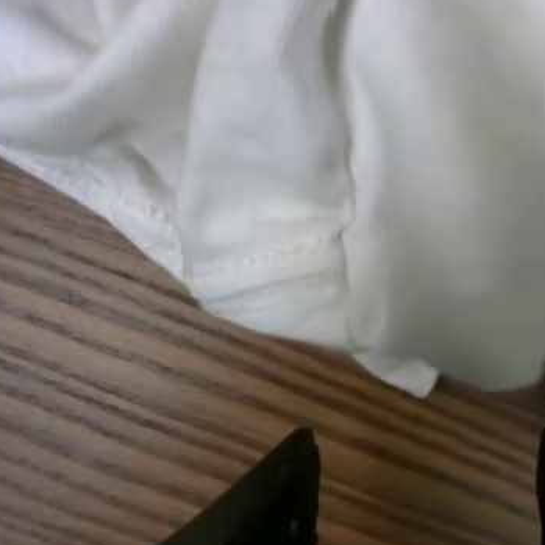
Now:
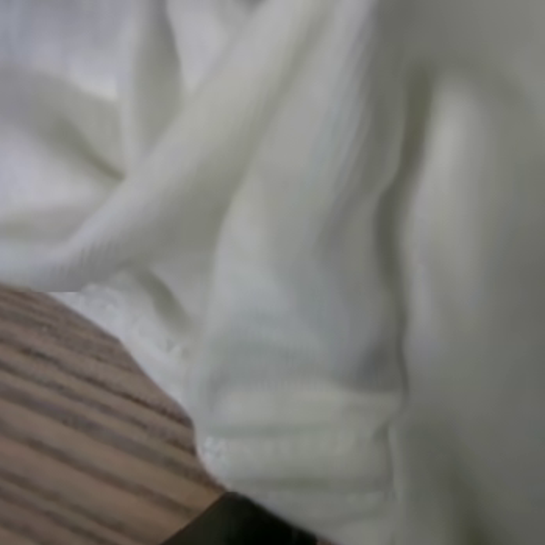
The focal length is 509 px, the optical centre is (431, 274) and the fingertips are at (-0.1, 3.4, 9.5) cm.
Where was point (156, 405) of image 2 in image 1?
[144, 279]
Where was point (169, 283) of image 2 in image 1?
[148, 156]
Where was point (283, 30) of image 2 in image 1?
out of view
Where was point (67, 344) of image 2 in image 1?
[56, 225]
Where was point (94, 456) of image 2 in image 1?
[89, 329]
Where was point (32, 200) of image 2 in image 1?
[19, 74]
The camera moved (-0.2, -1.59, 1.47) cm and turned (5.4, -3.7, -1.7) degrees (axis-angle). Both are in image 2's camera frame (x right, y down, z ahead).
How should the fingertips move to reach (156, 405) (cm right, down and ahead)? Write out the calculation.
In image 1: (144, 279)
Lens distortion: small
Corrected for the turn = (144, 279) rotated by (-5.4, 3.7, 1.7) degrees = (184, 318)
Shift in y = 318 - 405 = -87 px
Pixels from centre = 318 - 274 = 44 px
Depth = (focal length × move down - pixels from centre × move ahead) / shift = (509 × (-1.59) - 44 × 1.47) / (-87) = (-809.31 - 64.68) / (-87) = -873.99 / (-87) = 10.0 cm
Right of the camera = (x - centre x) × depth / focal length = (156 - 431) × 10.0 / 509 = -5.4 cm
Down from the camera = (y - centre y) × depth / focal length = (405 - 274) × 10.0 / 509 = 2.6 cm
From the fingertips = (right, down, depth) - fingertips = (-5.4, 2.6, 10.0) - (-0.1, 3.4, 9.5) = (-5.3, -0.8, 0.5) cm
Would closing now pinch that exact spot? no
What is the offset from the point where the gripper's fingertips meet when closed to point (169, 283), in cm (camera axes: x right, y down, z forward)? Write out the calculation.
In image 1: (148, 156)
Lens distortion: small
Corrected for the turn = (148, 156) rotated by (-5.4, 3.7, 1.7) degrees = (197, 201)
Shift in y = 201 - 283 = -82 px
Pixels from centre = 201 - 274 = -73 px
Depth = (focal length × move down - pixels from centre × move ahead) / shift = (509 × (-1.59) - (-73) × 1.47) / (-82) = (-809.31 - (-107.31)) / (-82) = -702 / (-82) = 8.6 cm
Right of the camera = (x - centre x) × depth / focal length = (169 - 431) × 8.6 / 509 = -4.4 cm
Down from the camera = (y - centre y) × depth / focal length = (283 - 274) × 8.6 / 509 = 0.2 cm
From the fingertips = (right, down, depth) - fingertips = (-4.4, 0.2, 8.6) - (-0.1, 3.4, 9.5) = (-4.3, -3.2, -0.9) cm
Would closing now pinch that exact spot? no
